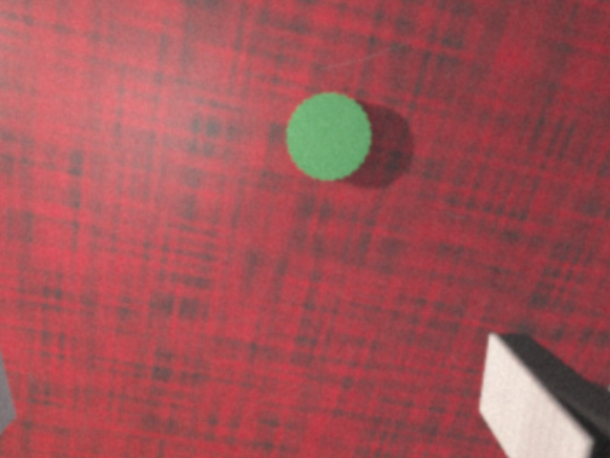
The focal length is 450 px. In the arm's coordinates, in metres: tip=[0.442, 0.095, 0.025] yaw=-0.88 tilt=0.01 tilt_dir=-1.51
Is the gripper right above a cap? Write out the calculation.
Cap: at (328, 136)
Going straight down, the gripper lands at: (268, 239)
Gap right in the picture ≈ 0.027 m
Gap up in the picture ≈ 0.047 m
Picture right, in the arm's axes = (cos(yaw), sin(yaw)) = (cos(-0.88), sin(-0.88)) = (0.637, -0.771)
Picture up, in the arm's axes = (-sin(yaw), cos(yaw)) = (0.771, 0.637)
Move = gap right * picture right + gap up * picture up = 0.027 * (0.637, -0.771) + 0.047 * (0.771, 0.637) = (0.053, 0.009) m
Target = tip + move = (0.442, 0.095) + (0.053, 0.009) = (0.495, 0.104) m
Distance to move = sqrt(0.053^2 + 0.009^2) = 0.054 m
Lined up (within 0.02 m)? 0.054 >= 0.02, so no
